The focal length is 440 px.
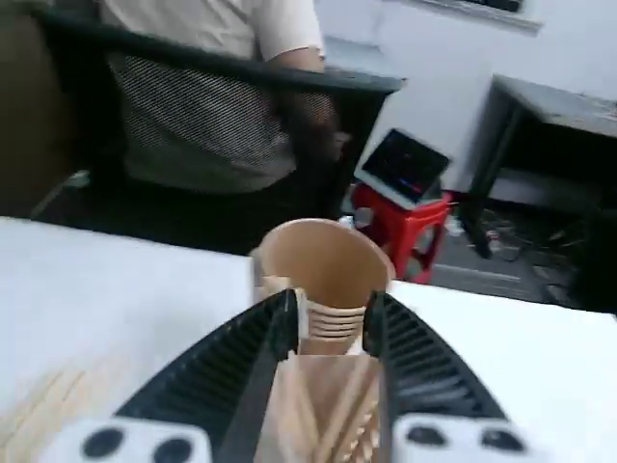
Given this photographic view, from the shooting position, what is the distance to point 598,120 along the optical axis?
5.358 ft

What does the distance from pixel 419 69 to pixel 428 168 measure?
0.823 m

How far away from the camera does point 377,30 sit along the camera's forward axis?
1.884m

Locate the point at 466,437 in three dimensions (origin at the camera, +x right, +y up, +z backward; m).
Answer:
(0.028, -0.036, -0.075)

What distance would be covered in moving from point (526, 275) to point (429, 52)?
103.7 cm

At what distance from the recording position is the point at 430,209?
137.2 centimetres

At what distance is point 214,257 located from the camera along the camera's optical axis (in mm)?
493

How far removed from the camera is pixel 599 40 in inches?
74.08

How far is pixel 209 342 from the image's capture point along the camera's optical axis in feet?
0.343

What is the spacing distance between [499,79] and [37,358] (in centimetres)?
205.2

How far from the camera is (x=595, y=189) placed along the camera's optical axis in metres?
2.085

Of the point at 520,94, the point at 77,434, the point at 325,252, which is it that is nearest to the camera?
the point at 77,434

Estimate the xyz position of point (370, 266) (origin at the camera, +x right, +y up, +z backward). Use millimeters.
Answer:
(42, -25, -272)

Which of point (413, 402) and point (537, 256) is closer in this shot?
point (413, 402)

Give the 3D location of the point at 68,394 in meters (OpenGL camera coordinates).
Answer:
(-0.182, -0.130, -0.340)

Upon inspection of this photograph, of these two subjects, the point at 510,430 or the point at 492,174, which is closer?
the point at 510,430

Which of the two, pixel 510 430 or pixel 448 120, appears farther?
pixel 448 120

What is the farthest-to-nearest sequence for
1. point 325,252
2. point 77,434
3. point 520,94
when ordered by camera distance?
point 520,94
point 325,252
point 77,434

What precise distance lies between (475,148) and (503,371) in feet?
6.204

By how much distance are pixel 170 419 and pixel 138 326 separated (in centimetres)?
34.7

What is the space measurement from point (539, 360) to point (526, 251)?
1675 millimetres

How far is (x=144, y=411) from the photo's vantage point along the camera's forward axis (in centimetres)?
8.3

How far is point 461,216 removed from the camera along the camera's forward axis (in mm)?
2097
